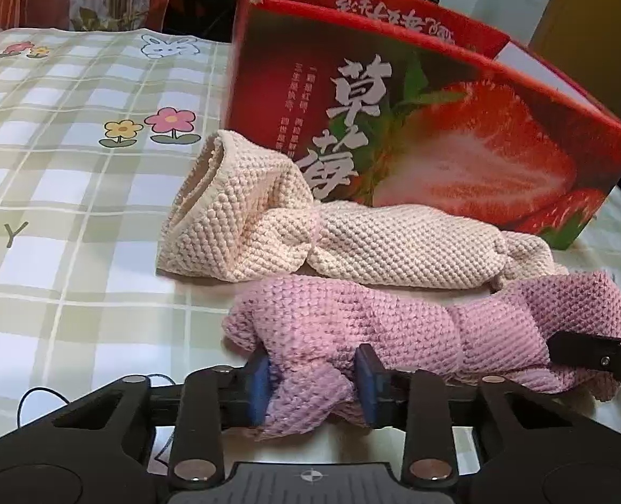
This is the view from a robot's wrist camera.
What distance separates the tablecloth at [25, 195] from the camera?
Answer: 0.205 meters
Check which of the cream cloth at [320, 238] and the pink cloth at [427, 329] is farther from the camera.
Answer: the cream cloth
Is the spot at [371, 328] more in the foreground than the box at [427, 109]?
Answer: yes
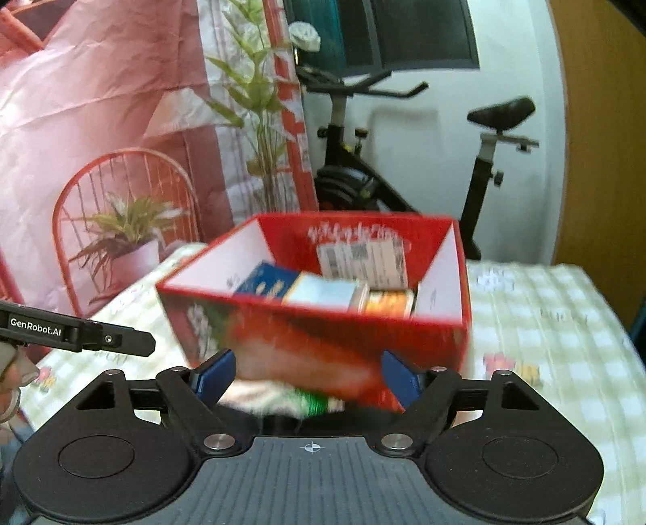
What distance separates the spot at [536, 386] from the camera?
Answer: 0.246 meters
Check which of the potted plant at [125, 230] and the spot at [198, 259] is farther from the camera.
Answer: the potted plant at [125, 230]
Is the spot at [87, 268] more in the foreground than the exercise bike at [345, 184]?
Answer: yes
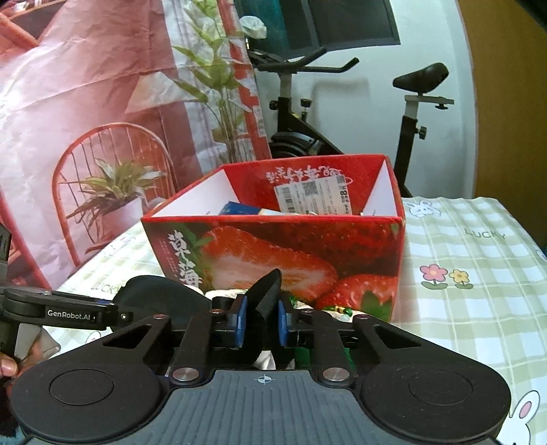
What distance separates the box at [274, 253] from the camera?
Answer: 0.250 meters
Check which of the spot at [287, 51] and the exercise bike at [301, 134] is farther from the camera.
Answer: the spot at [287, 51]
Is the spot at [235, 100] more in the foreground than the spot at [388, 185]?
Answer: no
